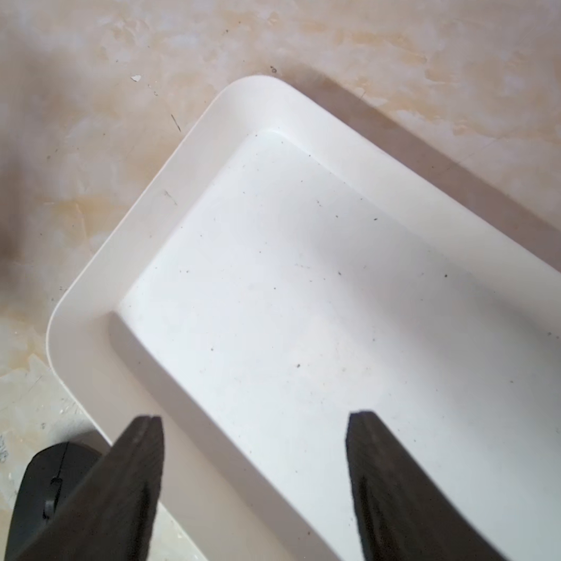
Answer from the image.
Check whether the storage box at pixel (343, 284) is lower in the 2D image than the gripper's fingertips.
No

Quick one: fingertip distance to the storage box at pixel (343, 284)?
Approximately 12.4 cm

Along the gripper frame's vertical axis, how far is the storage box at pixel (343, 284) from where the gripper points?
Down by 2.4 cm

